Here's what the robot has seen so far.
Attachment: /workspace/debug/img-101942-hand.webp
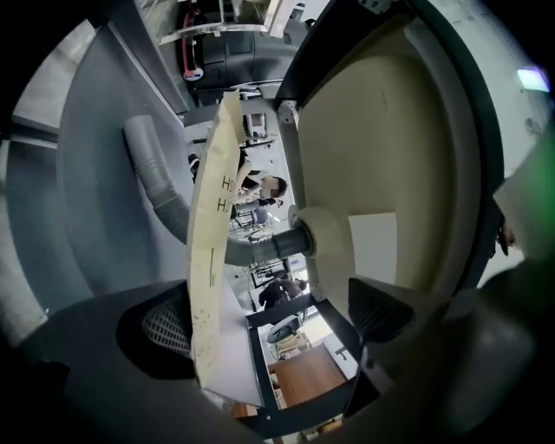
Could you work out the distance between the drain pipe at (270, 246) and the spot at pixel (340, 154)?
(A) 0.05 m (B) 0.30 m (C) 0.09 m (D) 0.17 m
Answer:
(D)
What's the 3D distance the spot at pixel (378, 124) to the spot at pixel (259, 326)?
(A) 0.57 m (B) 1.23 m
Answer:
(A)
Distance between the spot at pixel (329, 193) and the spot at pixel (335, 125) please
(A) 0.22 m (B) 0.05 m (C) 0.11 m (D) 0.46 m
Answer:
(C)
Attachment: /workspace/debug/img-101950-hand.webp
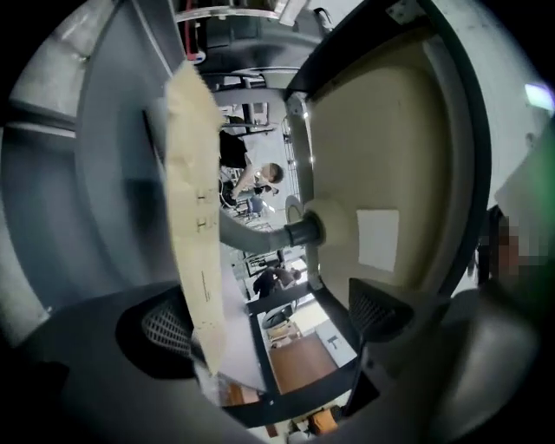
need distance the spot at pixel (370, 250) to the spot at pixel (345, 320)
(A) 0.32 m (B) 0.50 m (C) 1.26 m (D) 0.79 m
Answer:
(A)
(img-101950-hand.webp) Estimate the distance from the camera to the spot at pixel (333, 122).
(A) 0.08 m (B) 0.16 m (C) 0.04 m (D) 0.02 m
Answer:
(B)
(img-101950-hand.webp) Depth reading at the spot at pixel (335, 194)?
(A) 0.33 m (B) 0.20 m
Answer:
(B)
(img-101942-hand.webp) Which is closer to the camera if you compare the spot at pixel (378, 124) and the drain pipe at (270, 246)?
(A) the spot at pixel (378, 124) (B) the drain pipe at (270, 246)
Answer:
(A)
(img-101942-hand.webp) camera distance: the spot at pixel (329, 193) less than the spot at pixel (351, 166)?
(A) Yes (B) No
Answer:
(B)
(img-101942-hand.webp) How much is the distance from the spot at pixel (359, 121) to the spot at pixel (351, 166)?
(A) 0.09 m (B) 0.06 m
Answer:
(B)
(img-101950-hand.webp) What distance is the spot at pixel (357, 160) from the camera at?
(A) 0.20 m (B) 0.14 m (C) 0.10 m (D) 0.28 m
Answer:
(B)
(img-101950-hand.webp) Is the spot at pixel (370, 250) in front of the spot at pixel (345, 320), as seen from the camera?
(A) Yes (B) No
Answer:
(A)
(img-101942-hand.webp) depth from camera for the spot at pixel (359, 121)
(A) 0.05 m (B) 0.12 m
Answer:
(B)
